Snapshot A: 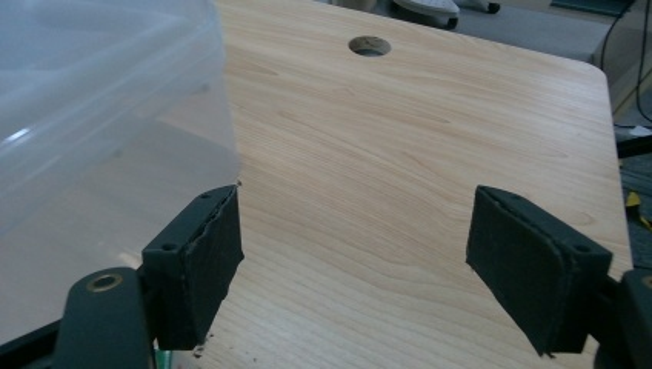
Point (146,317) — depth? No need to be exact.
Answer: 57 mm.
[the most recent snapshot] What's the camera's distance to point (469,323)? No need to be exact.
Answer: 186 mm.
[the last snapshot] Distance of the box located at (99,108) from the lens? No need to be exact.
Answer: 133 mm.
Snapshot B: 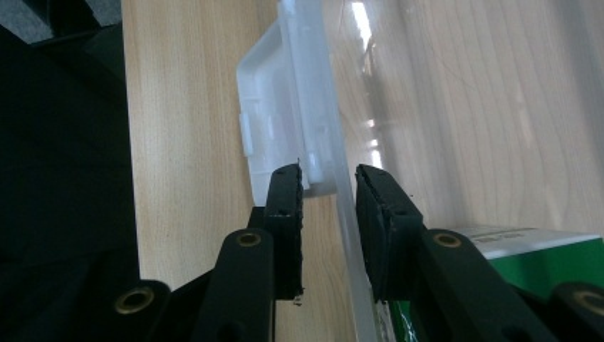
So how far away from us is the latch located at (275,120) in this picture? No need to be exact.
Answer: 126 mm.
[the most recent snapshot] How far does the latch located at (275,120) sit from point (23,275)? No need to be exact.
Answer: 186 mm.
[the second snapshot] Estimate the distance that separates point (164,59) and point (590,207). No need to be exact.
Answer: 278 mm.
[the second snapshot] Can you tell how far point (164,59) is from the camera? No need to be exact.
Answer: 202 mm.
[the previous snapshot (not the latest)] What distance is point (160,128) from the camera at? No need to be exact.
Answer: 171 mm.
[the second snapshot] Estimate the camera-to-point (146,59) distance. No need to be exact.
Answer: 203 mm.
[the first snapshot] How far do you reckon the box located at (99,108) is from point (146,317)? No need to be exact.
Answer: 111 mm.
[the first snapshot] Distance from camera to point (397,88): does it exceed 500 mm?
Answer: Nope.
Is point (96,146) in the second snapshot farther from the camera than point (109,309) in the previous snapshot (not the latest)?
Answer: Yep.
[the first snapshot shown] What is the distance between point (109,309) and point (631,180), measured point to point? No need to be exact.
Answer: 1497 mm.
